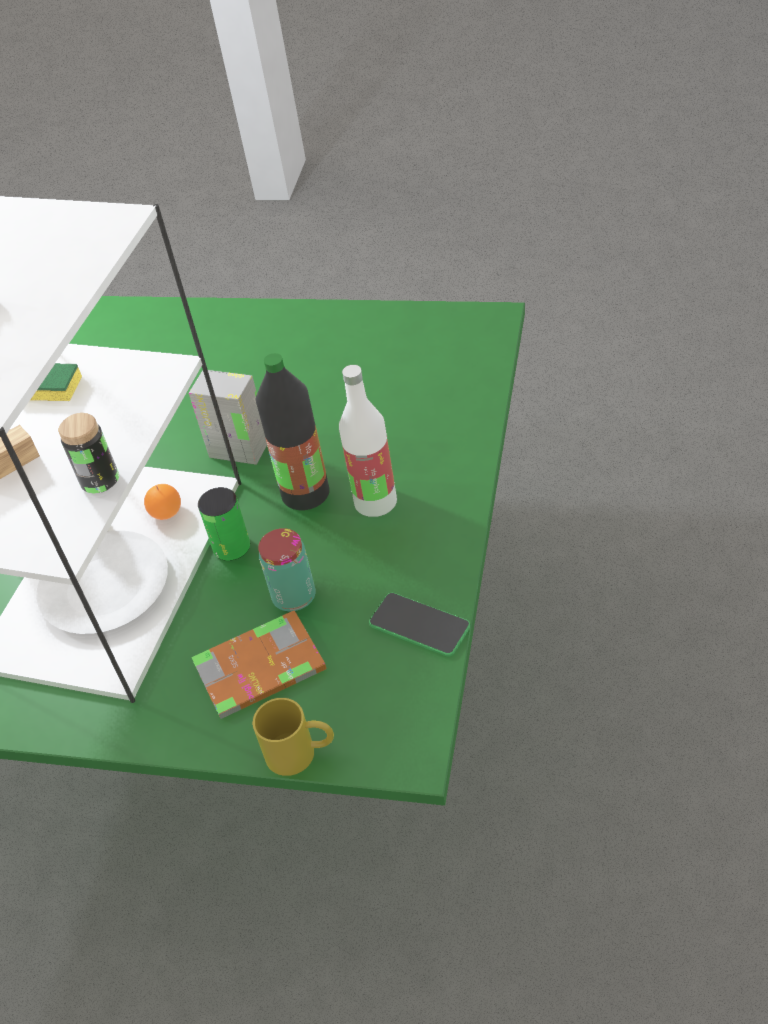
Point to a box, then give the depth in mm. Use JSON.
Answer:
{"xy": [233, 415], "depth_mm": 2116}

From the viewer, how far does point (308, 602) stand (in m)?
1.95

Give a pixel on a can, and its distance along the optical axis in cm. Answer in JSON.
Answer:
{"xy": [224, 523], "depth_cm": 197.2}

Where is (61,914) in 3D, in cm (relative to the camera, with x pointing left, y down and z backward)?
(63.9, 79.7, -235.3)

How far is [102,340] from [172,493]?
0.59m

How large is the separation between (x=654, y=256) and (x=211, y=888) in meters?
2.26

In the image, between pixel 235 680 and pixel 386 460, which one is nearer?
pixel 235 680

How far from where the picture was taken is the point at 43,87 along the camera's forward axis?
4.82 m

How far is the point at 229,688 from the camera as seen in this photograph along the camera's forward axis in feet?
6.05

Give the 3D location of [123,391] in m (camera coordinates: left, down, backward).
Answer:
(0.420, -0.194, -1.914)

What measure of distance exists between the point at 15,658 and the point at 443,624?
699 mm

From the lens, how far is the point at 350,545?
6.676 ft

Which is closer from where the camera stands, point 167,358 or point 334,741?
point 334,741

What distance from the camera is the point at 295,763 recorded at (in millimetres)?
1724

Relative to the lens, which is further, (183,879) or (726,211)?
(726,211)

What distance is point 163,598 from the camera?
198.5 cm

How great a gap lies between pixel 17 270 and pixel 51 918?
133.9 centimetres

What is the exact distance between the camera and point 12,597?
6.653ft

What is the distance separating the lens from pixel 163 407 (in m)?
1.88
